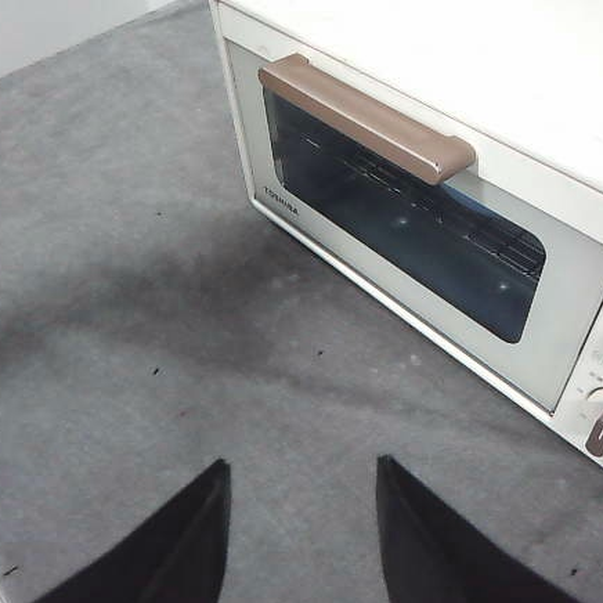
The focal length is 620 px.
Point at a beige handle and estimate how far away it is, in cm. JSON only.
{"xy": [432, 155], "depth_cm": 29.2}
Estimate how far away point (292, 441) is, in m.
0.42
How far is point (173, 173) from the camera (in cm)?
61.0
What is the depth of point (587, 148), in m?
0.27
